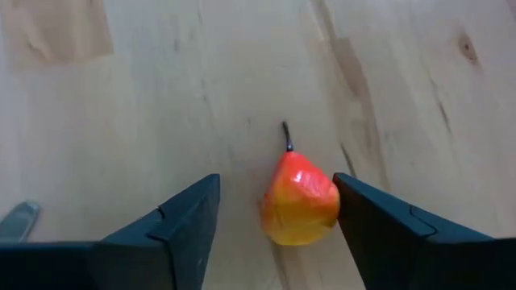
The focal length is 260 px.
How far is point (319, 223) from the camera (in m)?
0.09
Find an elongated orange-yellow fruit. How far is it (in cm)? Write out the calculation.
Pixel: (301, 200)
Endpoints: (273, 181), (339, 198)
Span in the image = sqrt((339 - 273)^2 + (198 - 181)^2) = 68 px
Real span: about 2.4 cm
Depth = focal length * real span / span in the image = 260 * 2.4 / 68 = 9.2 cm
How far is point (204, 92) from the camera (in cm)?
11.8
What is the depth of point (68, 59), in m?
0.11
